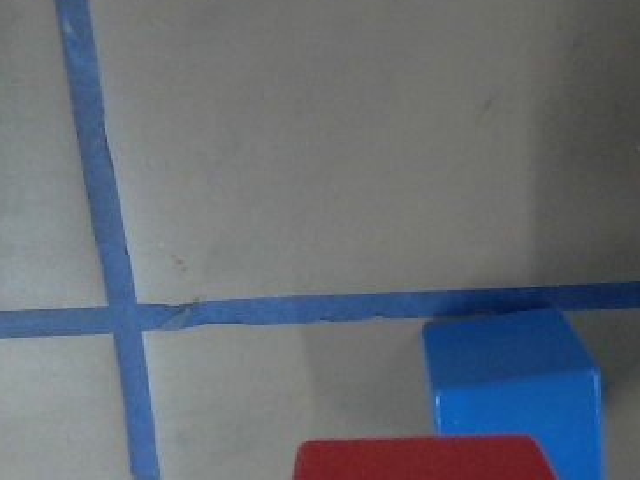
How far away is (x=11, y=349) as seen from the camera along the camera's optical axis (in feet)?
0.946

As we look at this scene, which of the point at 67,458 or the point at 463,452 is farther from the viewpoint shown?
the point at 67,458

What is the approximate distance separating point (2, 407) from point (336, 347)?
12.2cm

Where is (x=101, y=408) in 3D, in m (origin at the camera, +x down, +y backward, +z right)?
(0.061, -0.294, -0.078)

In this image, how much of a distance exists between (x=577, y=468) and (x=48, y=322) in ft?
0.595

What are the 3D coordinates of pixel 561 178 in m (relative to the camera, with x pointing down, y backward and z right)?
(-0.020, -0.264, 0.078)

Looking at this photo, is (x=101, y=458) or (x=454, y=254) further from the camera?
(x=101, y=458)

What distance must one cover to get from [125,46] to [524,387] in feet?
0.516

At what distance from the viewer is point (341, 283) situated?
0.277m

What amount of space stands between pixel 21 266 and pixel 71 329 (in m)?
0.027

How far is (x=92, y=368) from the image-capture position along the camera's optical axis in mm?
290

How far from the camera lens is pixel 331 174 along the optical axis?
0.267 meters

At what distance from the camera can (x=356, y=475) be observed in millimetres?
146

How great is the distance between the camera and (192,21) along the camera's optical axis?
255 mm

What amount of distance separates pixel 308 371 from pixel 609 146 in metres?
0.126

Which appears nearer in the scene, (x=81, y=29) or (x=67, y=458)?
(x=81, y=29)

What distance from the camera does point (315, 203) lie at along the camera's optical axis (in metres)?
0.270

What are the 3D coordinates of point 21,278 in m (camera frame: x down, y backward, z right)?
(0.013, -0.281, -0.100)

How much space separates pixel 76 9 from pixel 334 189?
0.308 feet

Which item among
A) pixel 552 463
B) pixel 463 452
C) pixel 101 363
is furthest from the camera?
pixel 101 363

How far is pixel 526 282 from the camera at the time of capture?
27.5cm

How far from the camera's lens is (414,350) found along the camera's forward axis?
0.930 feet

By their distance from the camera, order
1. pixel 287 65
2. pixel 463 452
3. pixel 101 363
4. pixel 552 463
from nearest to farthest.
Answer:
pixel 463 452, pixel 552 463, pixel 287 65, pixel 101 363
